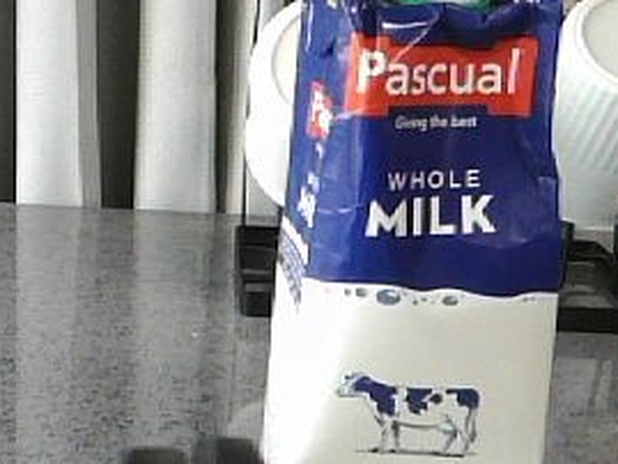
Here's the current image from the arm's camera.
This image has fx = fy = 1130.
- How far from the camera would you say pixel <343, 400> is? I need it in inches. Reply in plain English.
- From the lens, pixel <343, 400> is about 12.0 inches away.
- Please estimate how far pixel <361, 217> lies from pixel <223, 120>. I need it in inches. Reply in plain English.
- The actual distance between pixel <361, 217> and pixel <223, 120> is close to 19.3 inches.
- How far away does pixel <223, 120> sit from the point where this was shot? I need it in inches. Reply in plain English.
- Pixel <223, 120> sits 30.2 inches from the camera.
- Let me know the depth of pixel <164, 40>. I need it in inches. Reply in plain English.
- By my estimate, pixel <164, 40> is 29.1 inches from the camera.
